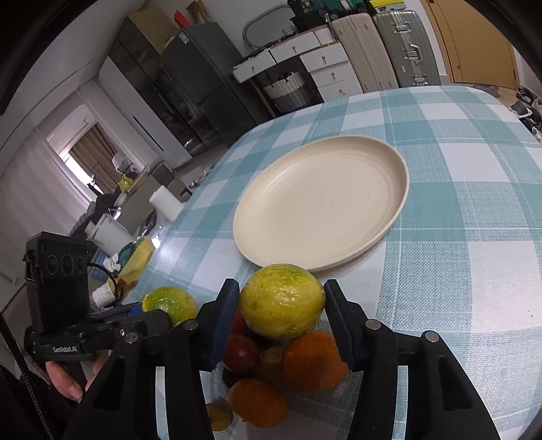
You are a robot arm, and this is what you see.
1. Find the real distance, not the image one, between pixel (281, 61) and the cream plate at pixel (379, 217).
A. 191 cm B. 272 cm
A.
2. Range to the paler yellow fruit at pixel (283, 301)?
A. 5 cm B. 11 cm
B.
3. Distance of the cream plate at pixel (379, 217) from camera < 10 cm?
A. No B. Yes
A.
